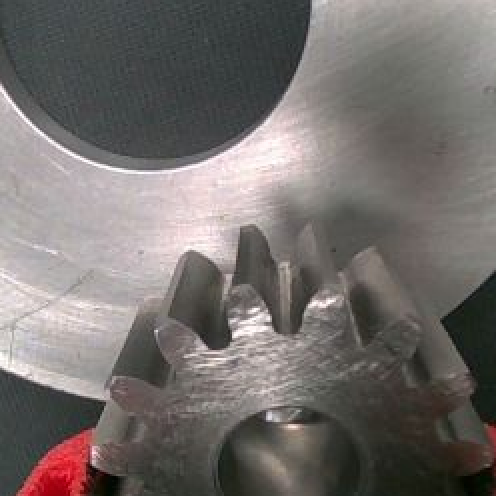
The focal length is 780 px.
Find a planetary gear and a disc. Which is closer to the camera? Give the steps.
Planetary gear: at (291, 443), depth ≈ 8.3 cm
Disc: at (467, 15), depth ≈ 10.8 cm
Depths: 8.3 < 10.8
Answer: planetary gear
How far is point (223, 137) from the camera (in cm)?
12.3
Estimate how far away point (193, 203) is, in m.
0.12
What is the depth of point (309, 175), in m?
0.12
